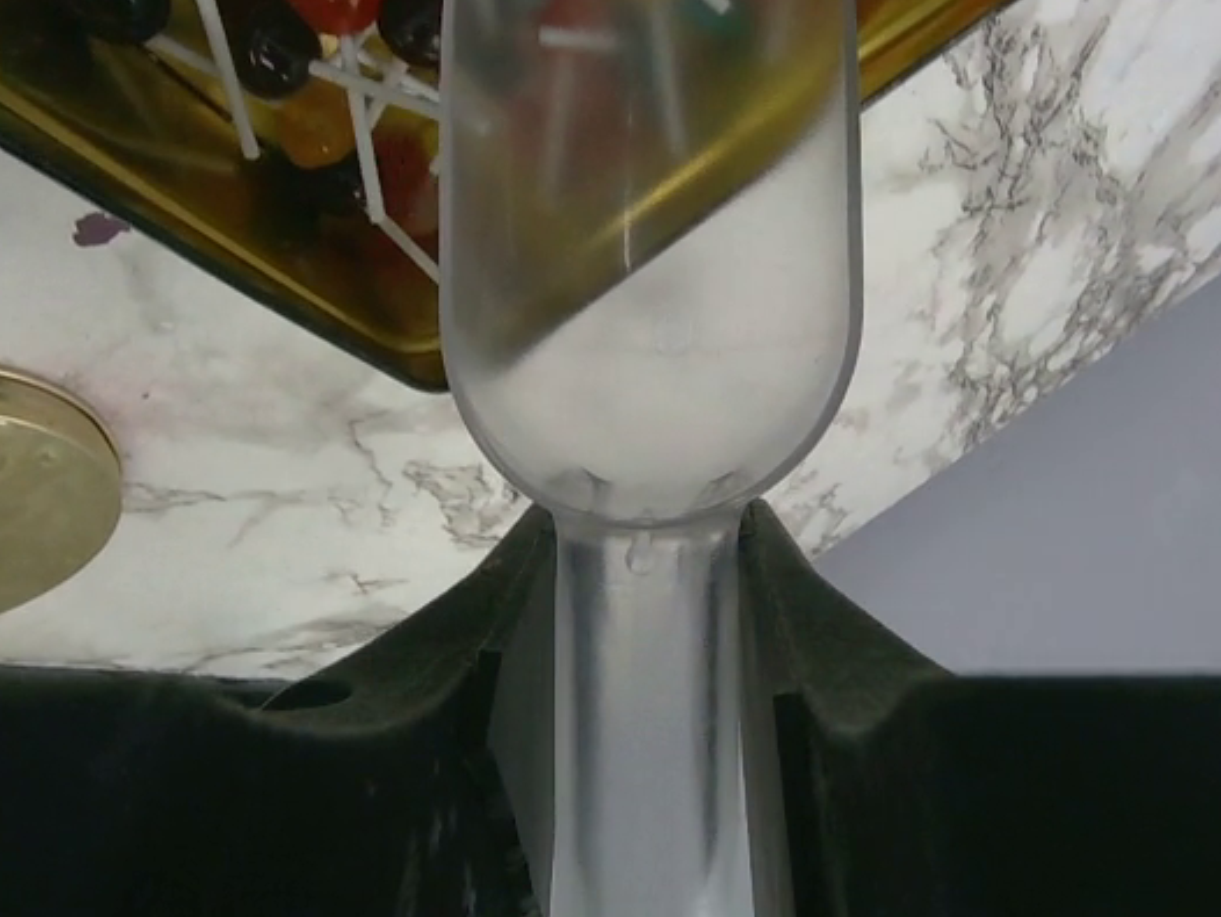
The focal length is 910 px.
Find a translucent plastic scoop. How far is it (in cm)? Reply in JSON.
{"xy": [651, 138], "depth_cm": 12.4}
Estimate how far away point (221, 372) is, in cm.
20.9
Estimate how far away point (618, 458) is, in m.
0.124
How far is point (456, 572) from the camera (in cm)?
34.3
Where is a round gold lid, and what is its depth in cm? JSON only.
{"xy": [31, 458], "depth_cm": 18.8}
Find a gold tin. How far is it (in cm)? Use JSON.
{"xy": [114, 121], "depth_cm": 11.5}
